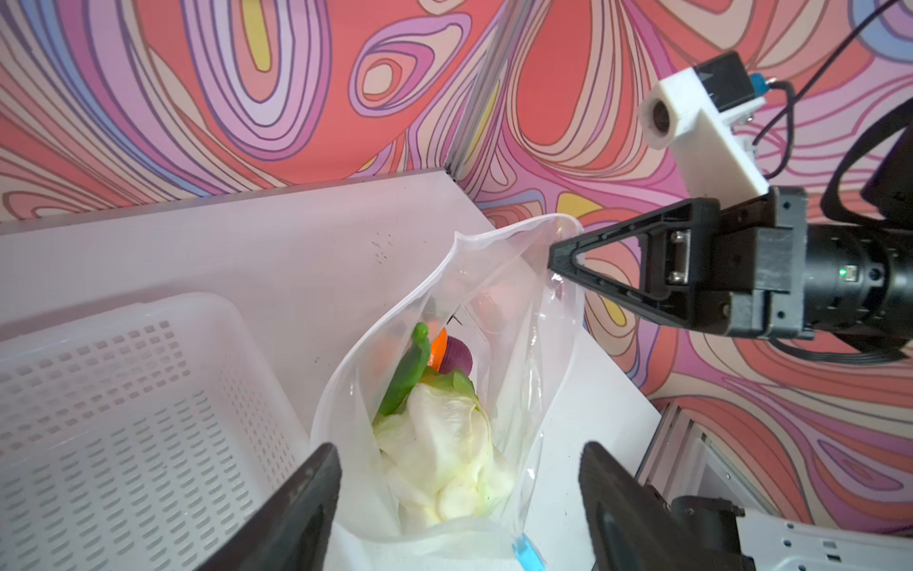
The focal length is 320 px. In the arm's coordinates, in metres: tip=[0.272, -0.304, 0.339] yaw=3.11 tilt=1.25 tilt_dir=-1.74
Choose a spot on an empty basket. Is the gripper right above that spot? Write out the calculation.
Empty basket: at (123, 395)
Spot straight below the gripper: (325, 562)
Error right in the image ≈ -0.221 m
Error up in the image ≈ 0.112 m
Image right, in the arm's axes = (cos(yaw), sin(yaw)) = (cos(3.11), sin(3.11)) = (-1.000, 0.032)
Image up, in the arm's axes = (-sin(yaw), cos(yaw)) = (-0.032, -1.000)
Move = error right × image right + error up × image up = -0.221 × (-1.000, 0.032) + 0.112 × (-0.032, -1.000) = (0.217, -0.119) m
New position = tip + move = (0.272, -0.304) + (0.217, -0.119) = (0.489, -0.423) m
Distance to move = √(0.217² + (-0.119)²) = 0.247 m
Lined up (within 0.02 m)? 0.247 ≥ 0.02, so no
